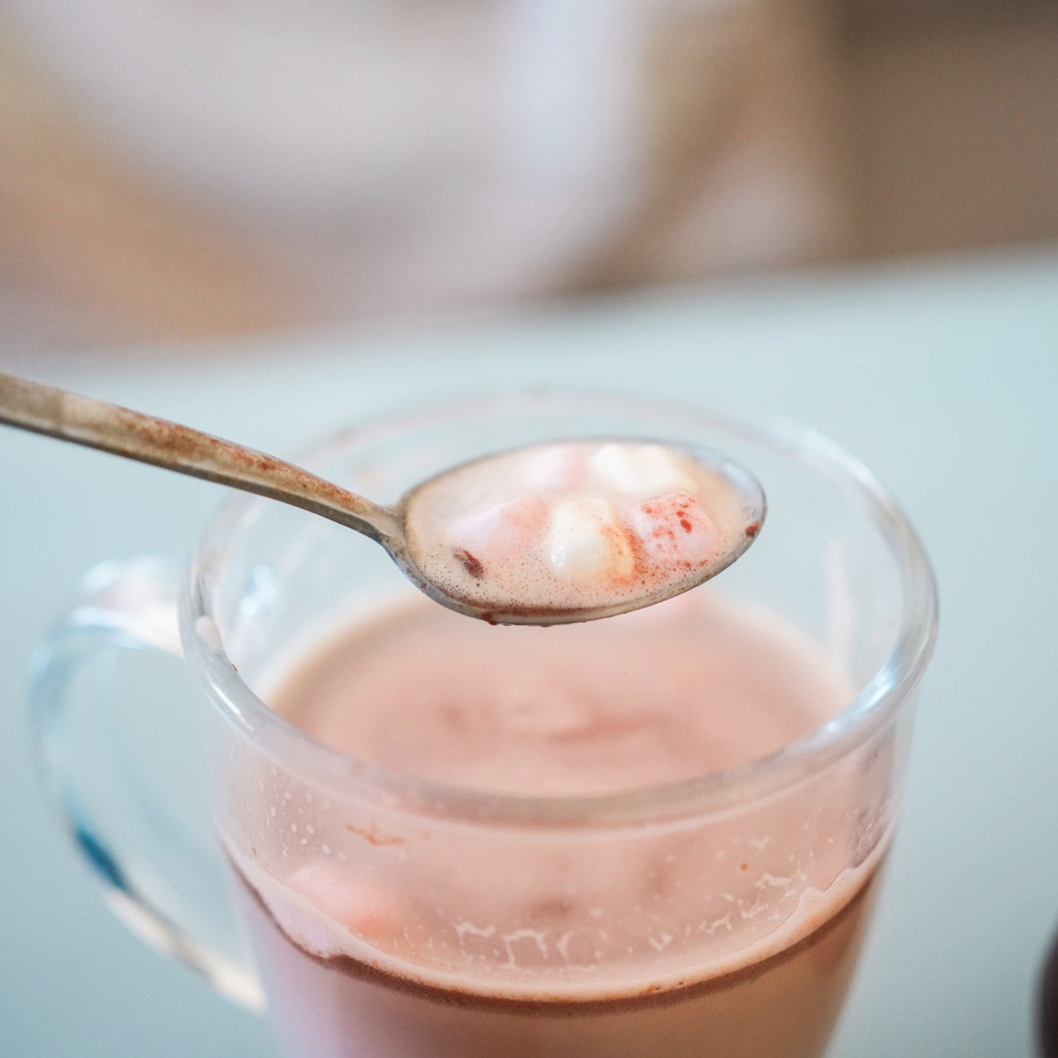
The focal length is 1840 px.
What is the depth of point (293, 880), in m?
0.190
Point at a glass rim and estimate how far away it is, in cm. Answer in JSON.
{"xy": [583, 806], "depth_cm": 17.2}
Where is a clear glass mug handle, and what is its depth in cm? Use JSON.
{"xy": [131, 768], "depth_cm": 24.3}
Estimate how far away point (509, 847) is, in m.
0.176
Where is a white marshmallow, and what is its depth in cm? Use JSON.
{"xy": [642, 468], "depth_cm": 22.0}
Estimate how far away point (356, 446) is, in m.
0.231
